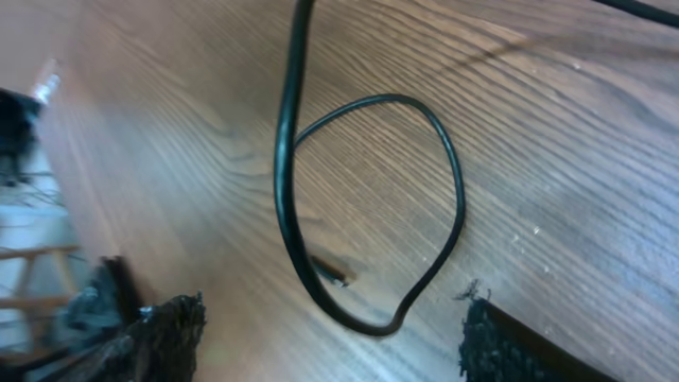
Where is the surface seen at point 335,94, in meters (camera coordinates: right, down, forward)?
(0.000, -0.071, 0.259)

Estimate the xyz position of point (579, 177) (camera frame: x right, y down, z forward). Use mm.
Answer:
(122, -6, 170)

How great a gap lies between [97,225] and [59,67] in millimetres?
340

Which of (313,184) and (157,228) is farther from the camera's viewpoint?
(157,228)

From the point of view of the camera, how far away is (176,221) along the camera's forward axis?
34.1 centimetres

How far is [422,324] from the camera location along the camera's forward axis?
201 millimetres

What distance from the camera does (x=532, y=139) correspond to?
0.184 metres

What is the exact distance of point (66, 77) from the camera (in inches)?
21.99

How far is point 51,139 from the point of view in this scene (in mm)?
552

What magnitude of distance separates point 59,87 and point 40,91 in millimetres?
67

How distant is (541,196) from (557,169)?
1.6 cm

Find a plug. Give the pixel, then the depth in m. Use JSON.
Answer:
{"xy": [334, 272], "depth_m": 0.237}

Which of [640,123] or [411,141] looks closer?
[640,123]

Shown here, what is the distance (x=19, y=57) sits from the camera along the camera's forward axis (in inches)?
22.00

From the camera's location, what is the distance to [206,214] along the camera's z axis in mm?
318

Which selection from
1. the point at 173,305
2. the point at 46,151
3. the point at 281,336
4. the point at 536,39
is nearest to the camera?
the point at 173,305

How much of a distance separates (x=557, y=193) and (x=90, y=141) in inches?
21.58

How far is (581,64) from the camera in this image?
6.96 inches
